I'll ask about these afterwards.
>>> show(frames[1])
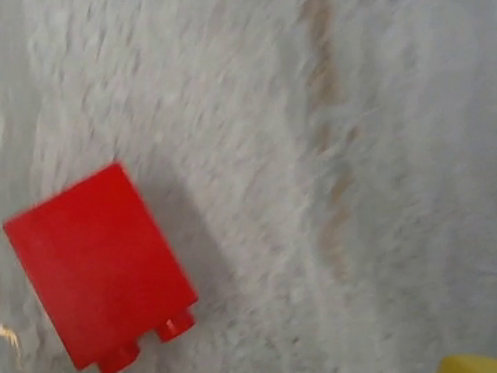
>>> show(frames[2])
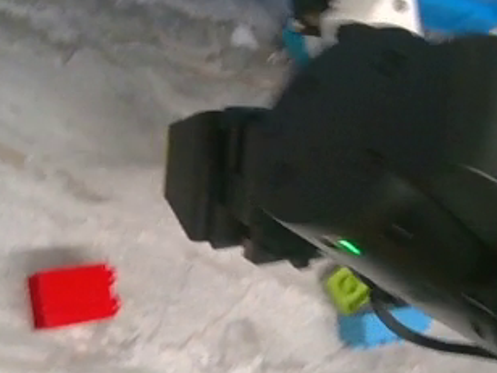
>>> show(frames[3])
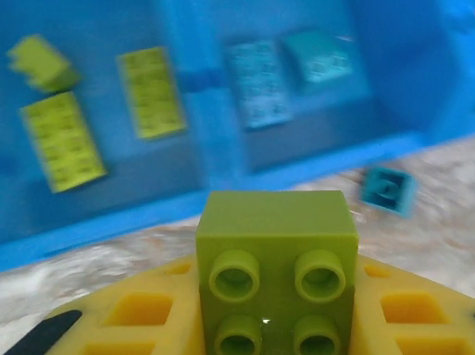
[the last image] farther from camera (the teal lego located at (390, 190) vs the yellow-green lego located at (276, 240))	The teal lego
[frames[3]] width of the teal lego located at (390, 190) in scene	4 centimetres
